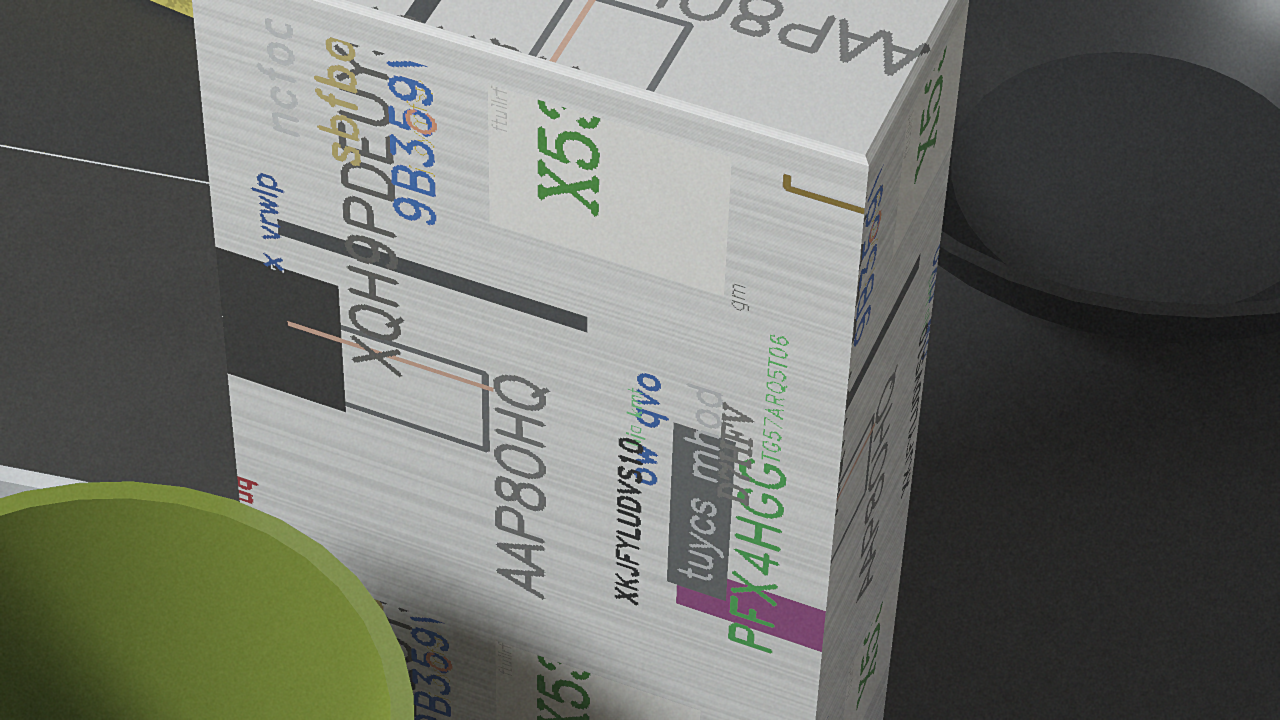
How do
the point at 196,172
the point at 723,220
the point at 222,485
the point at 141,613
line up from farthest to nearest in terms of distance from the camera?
the point at 196,172, the point at 222,485, the point at 141,613, the point at 723,220

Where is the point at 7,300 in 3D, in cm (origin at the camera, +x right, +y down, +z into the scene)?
(-11.0, -1.0, 60.9)

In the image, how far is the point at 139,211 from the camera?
0.624 m

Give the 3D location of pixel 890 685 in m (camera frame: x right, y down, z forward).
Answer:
(0.040, 0.052, 0.566)

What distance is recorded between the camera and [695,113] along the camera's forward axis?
41.6cm

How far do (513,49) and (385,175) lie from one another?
0.032 meters

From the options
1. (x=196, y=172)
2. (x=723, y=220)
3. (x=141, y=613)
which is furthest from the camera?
(x=196, y=172)

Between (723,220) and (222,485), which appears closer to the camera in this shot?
(723,220)

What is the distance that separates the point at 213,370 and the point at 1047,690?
15.1cm

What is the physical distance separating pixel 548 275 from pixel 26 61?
0.244m

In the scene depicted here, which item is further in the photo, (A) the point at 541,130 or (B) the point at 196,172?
(B) the point at 196,172

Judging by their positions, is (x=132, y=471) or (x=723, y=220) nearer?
(x=723, y=220)

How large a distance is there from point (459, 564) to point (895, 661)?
10.1 centimetres

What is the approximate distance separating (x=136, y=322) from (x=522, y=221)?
7.10 inches

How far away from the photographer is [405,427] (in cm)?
47.9

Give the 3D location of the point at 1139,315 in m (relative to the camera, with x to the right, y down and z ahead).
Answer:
(0.082, -0.007, 0.577)

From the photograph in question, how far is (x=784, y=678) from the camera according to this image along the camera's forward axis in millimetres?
485

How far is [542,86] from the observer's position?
422 mm

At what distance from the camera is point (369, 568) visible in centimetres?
50.6

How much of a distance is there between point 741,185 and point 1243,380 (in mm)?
215

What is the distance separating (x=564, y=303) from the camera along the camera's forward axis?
1.471 feet

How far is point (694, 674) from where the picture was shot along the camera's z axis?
1.616ft

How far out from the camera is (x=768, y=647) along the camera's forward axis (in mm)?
481
